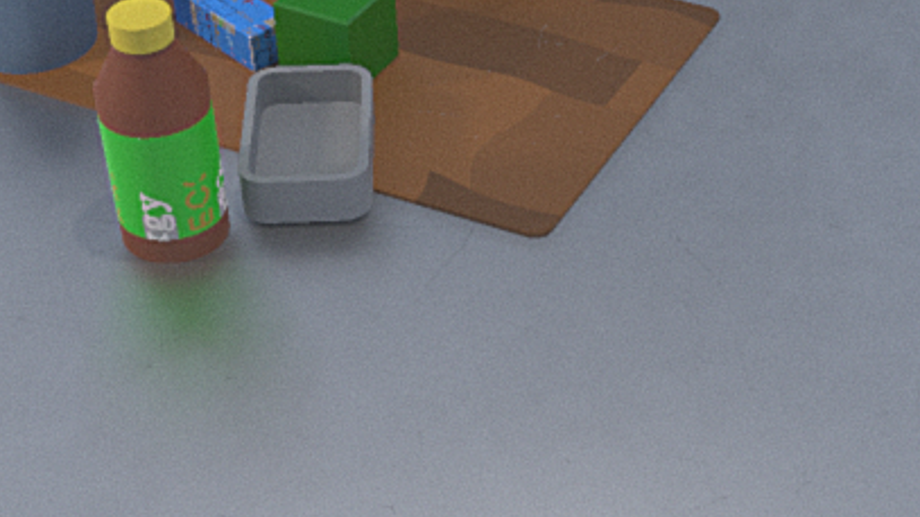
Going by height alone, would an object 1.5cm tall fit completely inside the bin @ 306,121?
yes
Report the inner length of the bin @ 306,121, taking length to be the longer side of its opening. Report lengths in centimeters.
9.7cm
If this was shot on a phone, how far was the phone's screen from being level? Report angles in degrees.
52°
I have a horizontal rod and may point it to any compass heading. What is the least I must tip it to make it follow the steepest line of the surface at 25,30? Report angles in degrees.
87°
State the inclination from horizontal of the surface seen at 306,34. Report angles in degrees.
90°
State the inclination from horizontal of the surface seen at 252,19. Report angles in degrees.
0°
